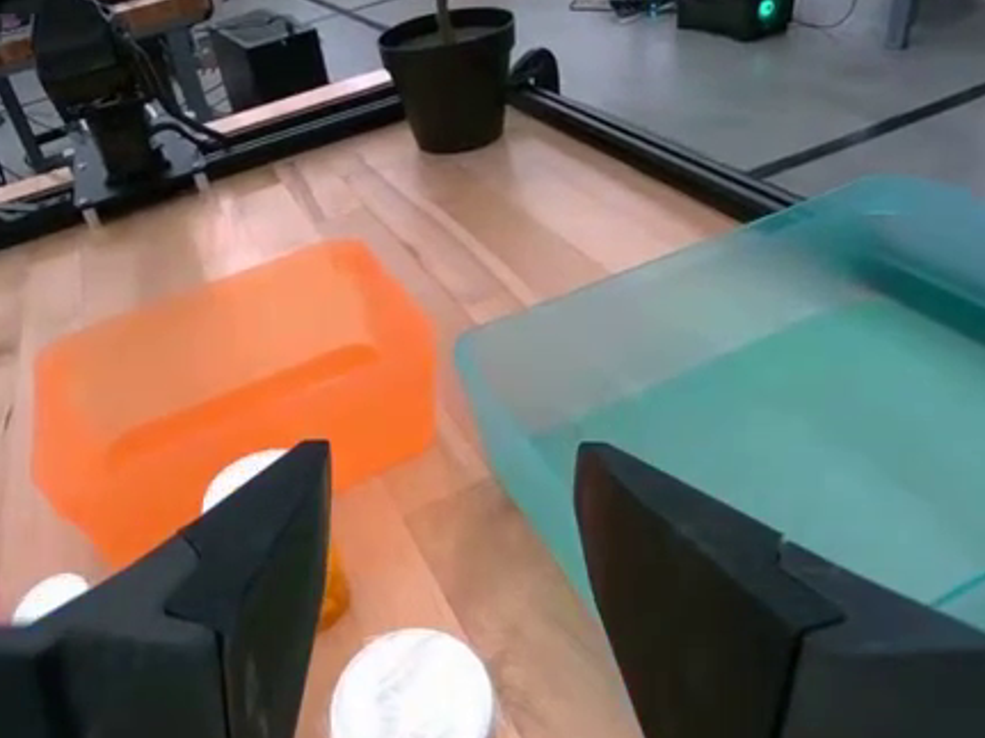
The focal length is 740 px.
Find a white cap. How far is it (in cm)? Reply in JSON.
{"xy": [414, 686], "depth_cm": 20.3}
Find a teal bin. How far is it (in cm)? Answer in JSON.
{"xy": [846, 364], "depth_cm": 35.5}
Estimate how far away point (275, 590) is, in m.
0.072
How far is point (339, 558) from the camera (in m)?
0.311
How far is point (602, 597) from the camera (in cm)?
9.5
